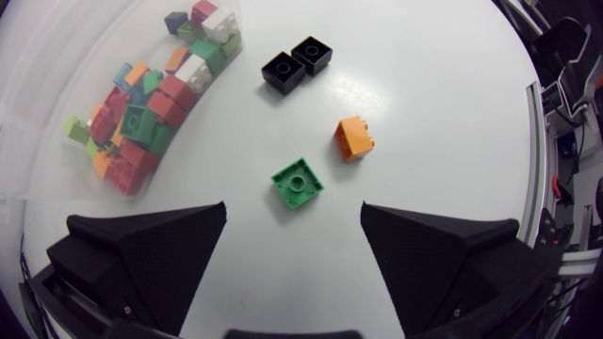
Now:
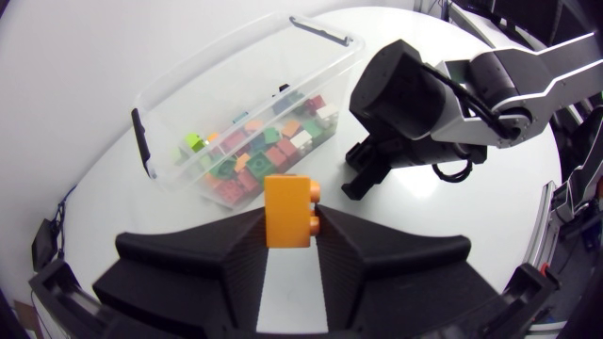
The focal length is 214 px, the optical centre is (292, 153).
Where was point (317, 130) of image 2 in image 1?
[210, 48]
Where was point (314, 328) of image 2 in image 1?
[295, 332]
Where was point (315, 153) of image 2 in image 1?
[219, 82]
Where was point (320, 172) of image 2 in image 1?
[233, 107]
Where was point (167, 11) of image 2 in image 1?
out of view
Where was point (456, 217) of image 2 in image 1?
[447, 127]
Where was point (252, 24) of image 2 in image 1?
out of view
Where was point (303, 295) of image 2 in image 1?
[262, 294]
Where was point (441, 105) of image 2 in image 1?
out of view
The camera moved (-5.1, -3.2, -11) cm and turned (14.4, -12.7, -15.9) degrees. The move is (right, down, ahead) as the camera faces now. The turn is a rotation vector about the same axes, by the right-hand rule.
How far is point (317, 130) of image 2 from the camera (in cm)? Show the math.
Same point in image 1: (210, 48)
Lens distortion: too large to triangulate
Estimated depth ≈ 31.9 cm
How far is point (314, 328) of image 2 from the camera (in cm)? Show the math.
Same point in image 1: (295, 332)
Lens distortion: too large to triangulate
Estimated depth ≈ 21.8 cm
